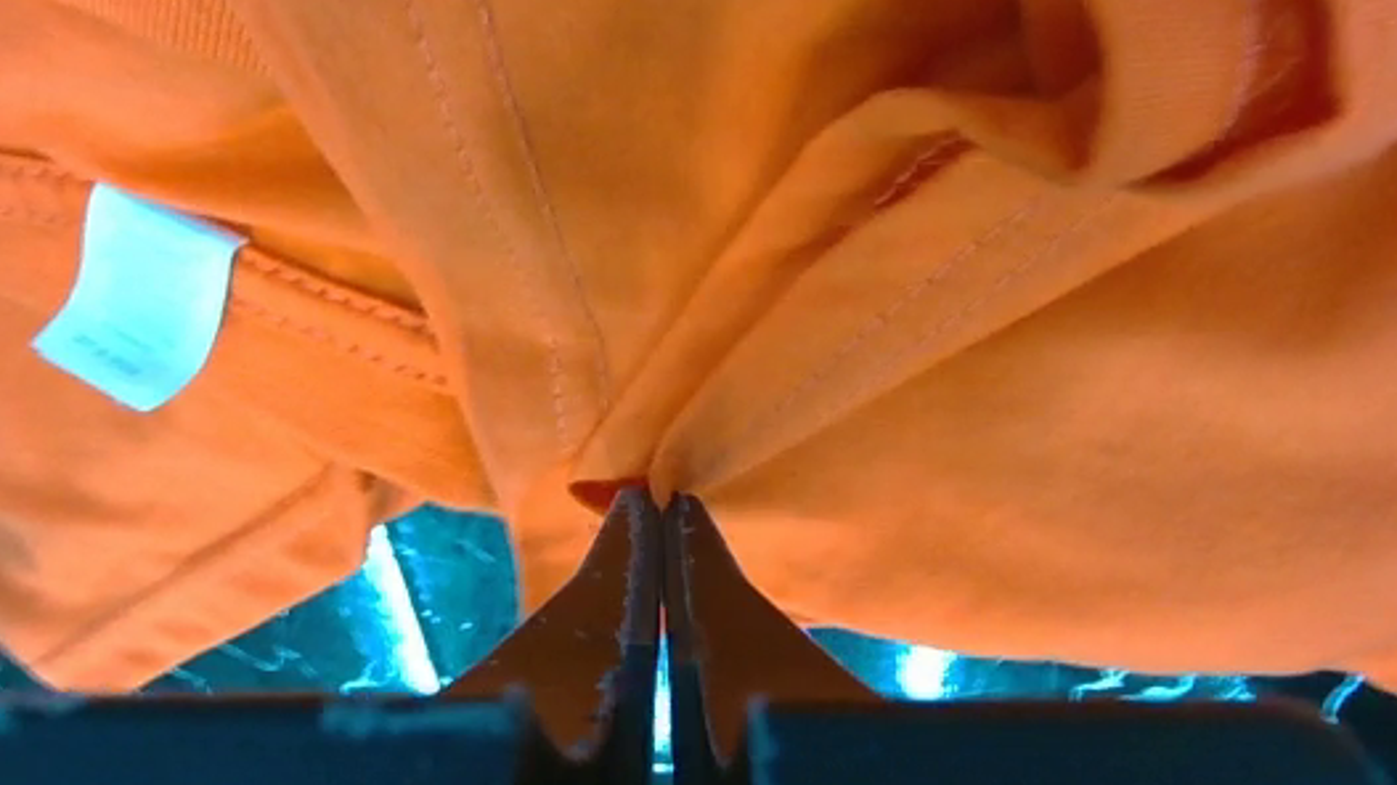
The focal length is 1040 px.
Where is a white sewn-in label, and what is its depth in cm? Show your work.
Location: (136, 327)
Edges: (106, 390), (174, 214)
Size in pixels = √((174 - 106)² + (390 - 214)²) = 189 px
Real size ≈ 2.8 cm
Depth = focal length × real size / size in pixels = 1040 × 2.8 / 189 = 15.4 cm
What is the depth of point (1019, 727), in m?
0.034
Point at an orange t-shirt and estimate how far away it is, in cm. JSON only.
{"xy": [955, 160], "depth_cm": 10.9}
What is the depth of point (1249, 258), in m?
0.112
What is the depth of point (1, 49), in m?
0.132
